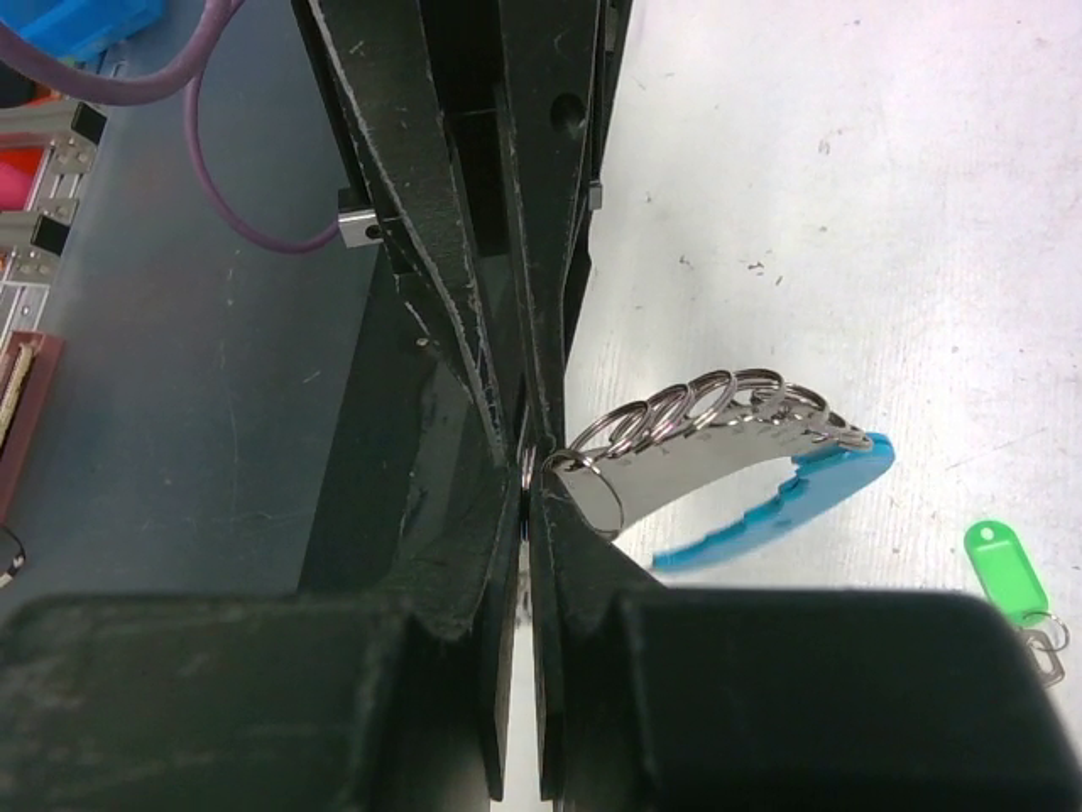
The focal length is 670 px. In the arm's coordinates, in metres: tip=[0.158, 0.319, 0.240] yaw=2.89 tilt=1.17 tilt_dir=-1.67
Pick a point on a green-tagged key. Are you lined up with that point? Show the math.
Green-tagged key: at (1011, 587)
Where the gripper would land, going straight down: (679, 547)
Error right in the image ~ 0.153 m
Error up in the image ~ -0.022 m
Image right, in the arm's axes = (cos(yaw), sin(yaw)) = (cos(2.89), sin(2.89)) = (-0.969, 0.249)
Image up, in the arm's axes = (-sin(yaw), cos(yaw)) = (-0.249, -0.969)
Move = error right * image right + error up * image up = 0.153 * (-0.969, 0.249) + (-0.022) * (-0.249, -0.969) = (-0.143, 0.059) m
New position = tip + move = (0.158, 0.319) + (-0.143, 0.059) = (0.015, 0.378) m
Distance to move = sqrt((-0.143)**2 + 0.059**2) = 0.155 m
Lined up (within 0.02 m)? 0.155 >= 0.02, so no
